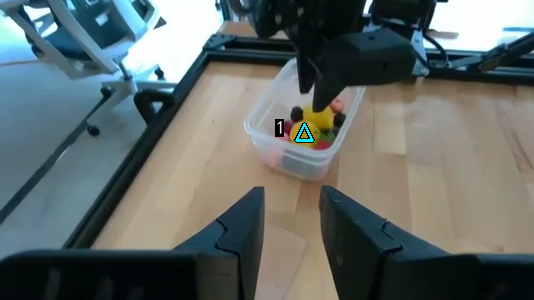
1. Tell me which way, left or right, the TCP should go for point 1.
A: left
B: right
B
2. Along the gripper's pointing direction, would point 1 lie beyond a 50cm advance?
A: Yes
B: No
B
